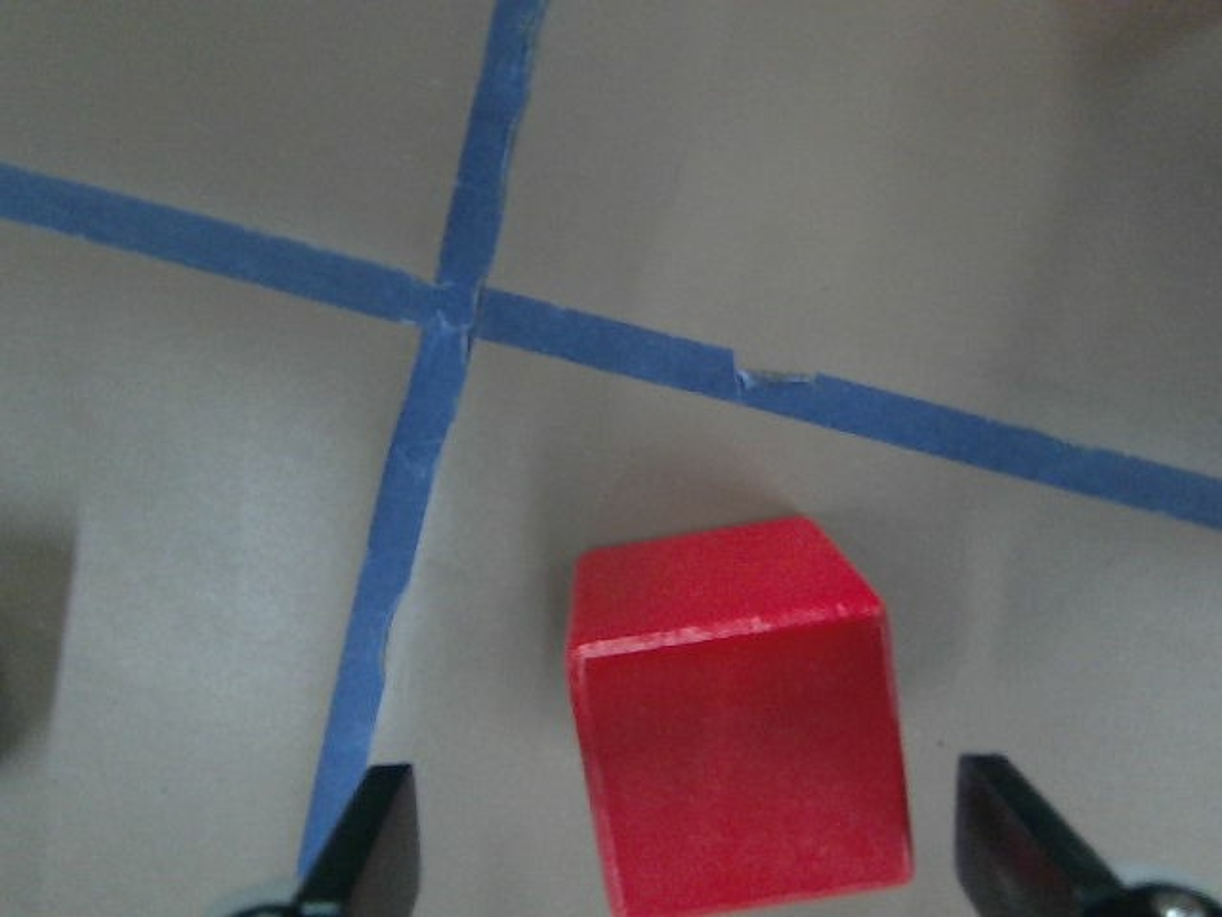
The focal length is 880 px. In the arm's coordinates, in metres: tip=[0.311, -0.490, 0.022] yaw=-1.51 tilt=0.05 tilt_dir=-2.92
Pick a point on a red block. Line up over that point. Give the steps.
Red block: at (732, 682)
Where the gripper would land: (682, 784)
Error right in the image ≈ 0.006 m
Error up in the image ≈ 0.029 m
Image right, in the arm's axes = (cos(yaw), sin(yaw)) = (cos(-1.51), sin(-1.51)) = (0.061, -0.998)
Image up, in the arm's axes = (-sin(yaw), cos(yaw)) = (0.998, 0.061)
Move = error right × image right + error up × image up = 0.006 × (0.061, -0.998) + 0.029 × (0.998, 0.061) = (0.029, -0.004) m
Target = tip + move = (0.311, -0.490) + (0.029, -0.004) = (0.340, -0.494) m
Length of the move = √(0.029² + (-0.004)²) = 0.029 m
Lined up before moving (within 0.02 m)? 0.029 ≥ 0.02, so no
